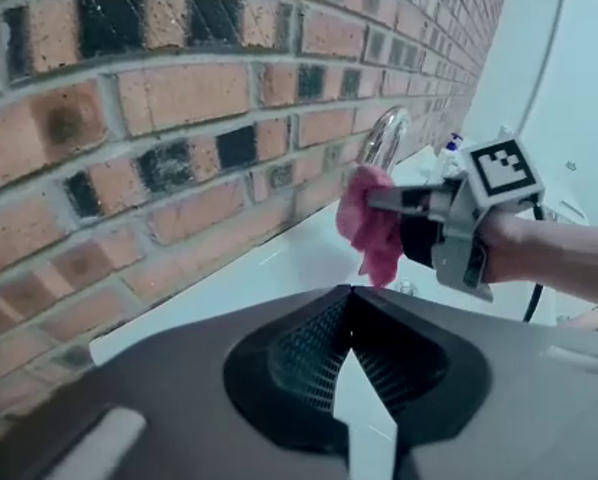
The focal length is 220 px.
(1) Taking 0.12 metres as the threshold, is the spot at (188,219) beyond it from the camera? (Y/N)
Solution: Y
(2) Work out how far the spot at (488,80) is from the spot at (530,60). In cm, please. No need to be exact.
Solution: 31 centimetres
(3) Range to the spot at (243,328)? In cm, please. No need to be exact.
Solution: 8 centimetres
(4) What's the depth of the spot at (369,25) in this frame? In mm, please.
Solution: 188 millimetres
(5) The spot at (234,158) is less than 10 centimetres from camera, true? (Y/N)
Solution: N
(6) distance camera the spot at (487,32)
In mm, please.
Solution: 490 millimetres
